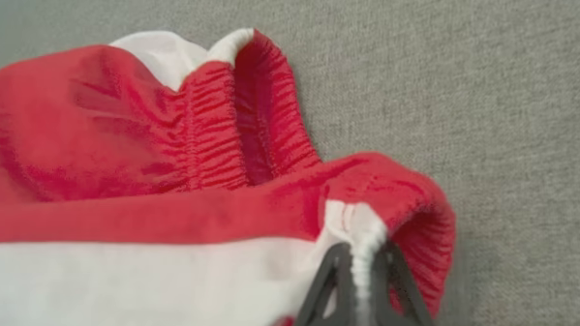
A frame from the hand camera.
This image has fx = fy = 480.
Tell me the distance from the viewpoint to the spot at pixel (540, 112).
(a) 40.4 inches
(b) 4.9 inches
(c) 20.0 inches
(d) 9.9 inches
b
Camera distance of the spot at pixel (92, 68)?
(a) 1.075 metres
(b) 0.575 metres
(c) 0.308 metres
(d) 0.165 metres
d
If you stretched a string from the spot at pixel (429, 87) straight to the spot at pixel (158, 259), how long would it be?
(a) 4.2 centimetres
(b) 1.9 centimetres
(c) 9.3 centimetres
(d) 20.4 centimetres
c
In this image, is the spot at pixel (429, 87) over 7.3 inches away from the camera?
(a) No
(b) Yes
a
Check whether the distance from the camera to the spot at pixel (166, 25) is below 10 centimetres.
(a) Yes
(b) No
b
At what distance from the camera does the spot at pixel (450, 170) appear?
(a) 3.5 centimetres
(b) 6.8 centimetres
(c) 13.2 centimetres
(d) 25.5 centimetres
c
